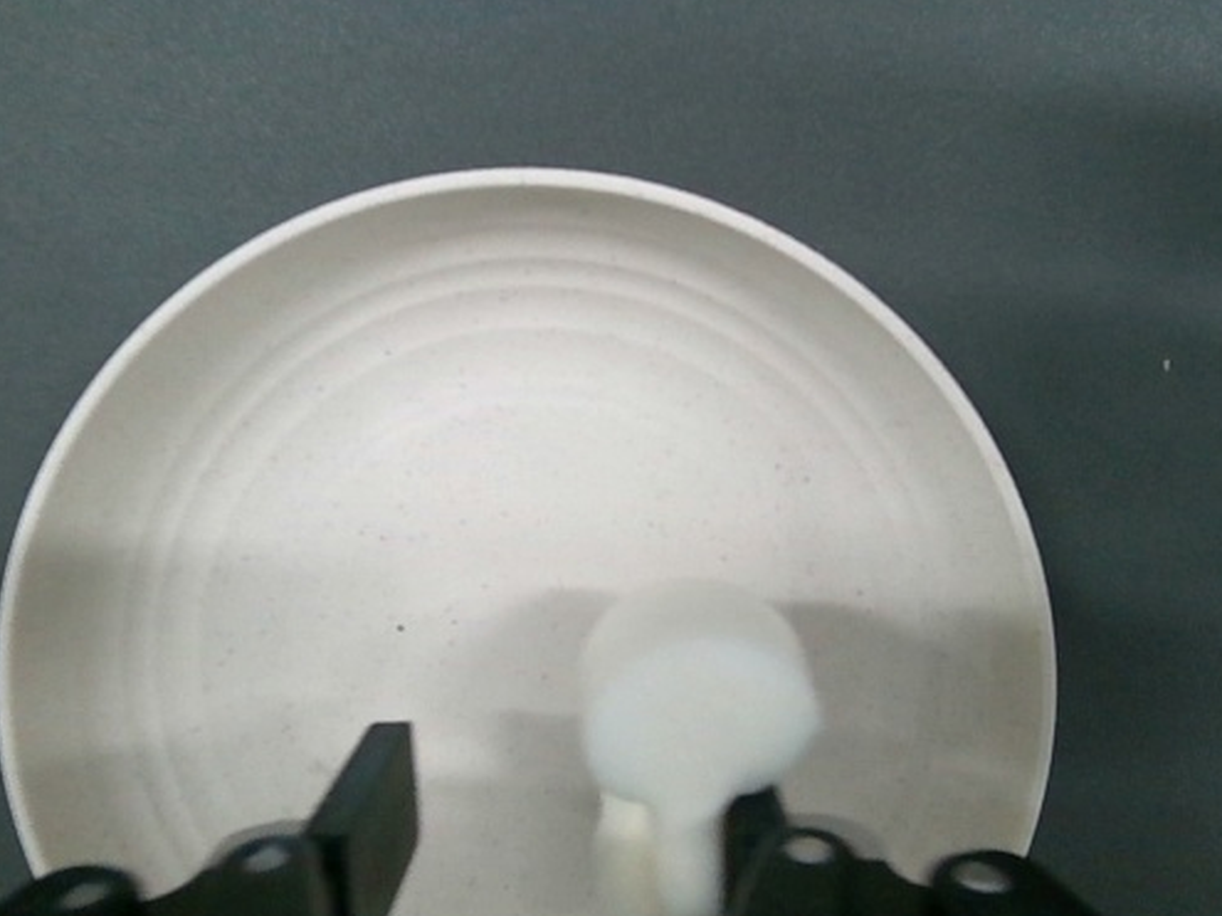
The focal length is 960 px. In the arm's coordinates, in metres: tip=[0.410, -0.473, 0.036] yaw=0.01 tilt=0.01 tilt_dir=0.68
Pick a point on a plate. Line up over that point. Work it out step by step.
Plate: at (465, 408)
Spot straight below the gripper: (574, 733)
Error right in the image ≈ -0.020 m
Error up in the image ≈ 0.068 m
Image right, in the arm's axes = (cos(yaw), sin(yaw)) = (cos(0.01), sin(0.01)) = (1.000, 0.010)
Image up, in the arm's axes = (-sin(yaw), cos(yaw)) = (-0.010, 1.000)
Move = error right · image right + error up · image up = -0.020 · (1.000, 0.010) + 0.068 · (-0.010, 1.000) = (-0.021, 0.068) m
Target = tip + move = (0.410, -0.473) + (-0.021, 0.068) = (0.389, -0.405) m
Length of the move = √((-0.021)² + 0.068²) = 0.071 m
Lined up before the move (within 0.02 m)? 0.071 ≥ 0.02, so no
